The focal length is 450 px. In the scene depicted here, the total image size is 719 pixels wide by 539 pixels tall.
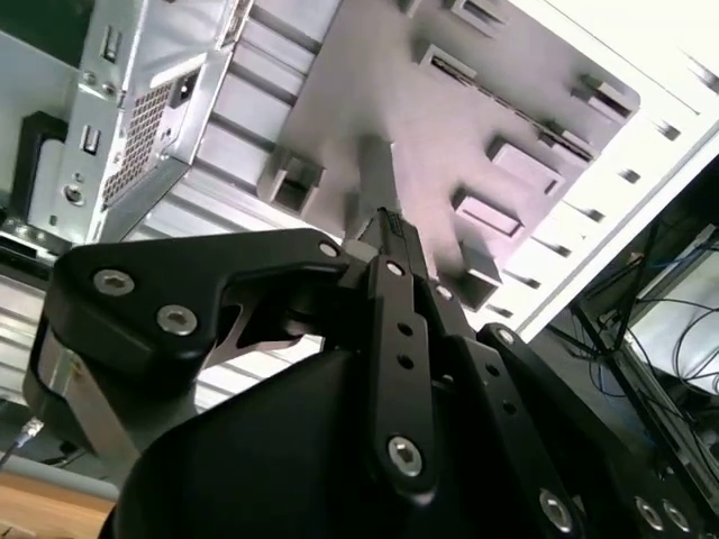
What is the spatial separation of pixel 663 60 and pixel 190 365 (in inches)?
14.53

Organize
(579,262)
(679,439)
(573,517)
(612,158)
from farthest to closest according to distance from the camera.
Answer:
(679,439), (579,262), (612,158), (573,517)

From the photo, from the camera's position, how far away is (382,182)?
27.5cm

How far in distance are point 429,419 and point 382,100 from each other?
281 mm

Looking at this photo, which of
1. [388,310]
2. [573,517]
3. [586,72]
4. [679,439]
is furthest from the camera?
[679,439]

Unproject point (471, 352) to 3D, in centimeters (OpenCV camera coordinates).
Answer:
(2.5, 1.9, 9.9)

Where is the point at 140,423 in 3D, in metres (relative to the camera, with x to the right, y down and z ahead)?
(-0.034, 0.025, 0.069)

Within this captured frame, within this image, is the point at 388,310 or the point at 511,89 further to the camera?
the point at 511,89

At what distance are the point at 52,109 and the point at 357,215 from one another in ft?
0.728

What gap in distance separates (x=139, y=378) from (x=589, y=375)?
1781mm

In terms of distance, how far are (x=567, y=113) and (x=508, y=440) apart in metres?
0.306

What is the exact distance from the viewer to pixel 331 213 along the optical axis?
1.202 feet

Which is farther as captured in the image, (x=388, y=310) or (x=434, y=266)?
(x=434, y=266)

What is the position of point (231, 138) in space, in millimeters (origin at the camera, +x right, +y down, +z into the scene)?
(-96, -97, 338)

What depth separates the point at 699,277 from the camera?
1.187m

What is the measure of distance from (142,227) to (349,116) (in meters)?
0.203

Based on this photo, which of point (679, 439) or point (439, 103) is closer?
point (439, 103)

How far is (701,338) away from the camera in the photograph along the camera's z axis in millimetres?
1306

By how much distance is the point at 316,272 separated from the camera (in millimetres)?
113

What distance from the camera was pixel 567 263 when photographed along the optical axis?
0.396 metres

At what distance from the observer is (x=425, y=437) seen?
70mm

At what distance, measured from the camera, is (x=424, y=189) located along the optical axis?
351mm

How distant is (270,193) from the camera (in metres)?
0.315
